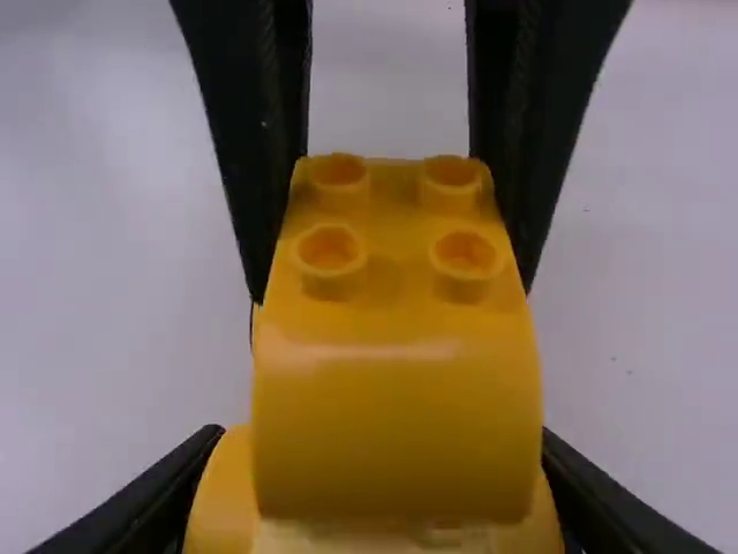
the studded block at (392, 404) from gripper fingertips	5 centimetres
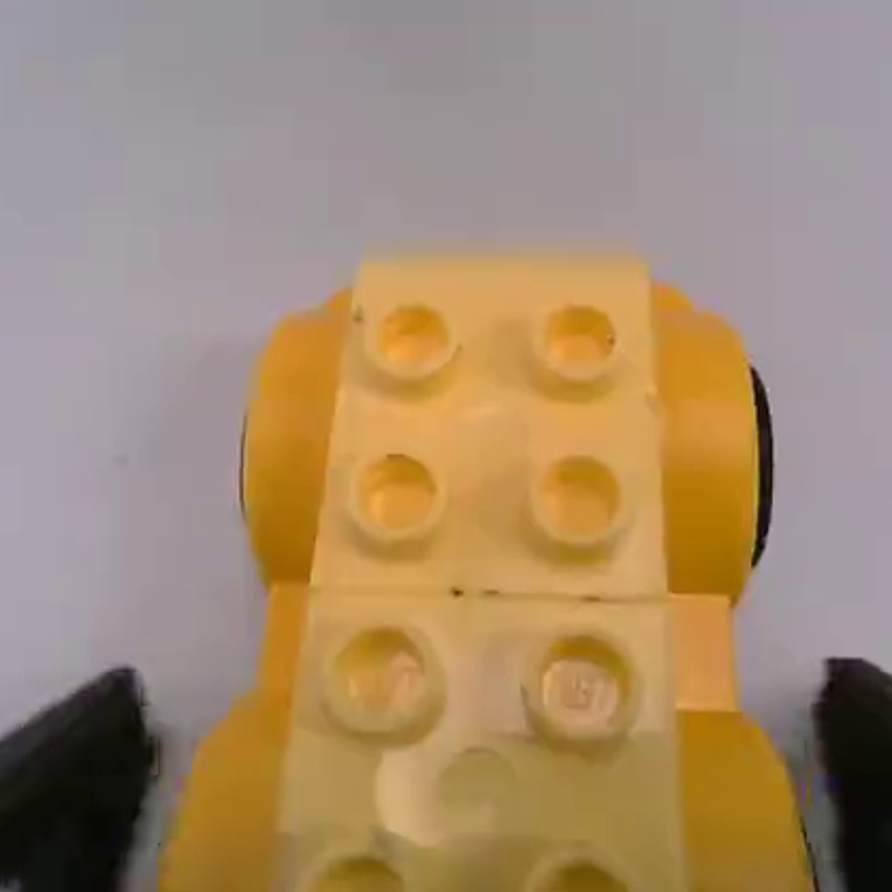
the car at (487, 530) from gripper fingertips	3 centimetres
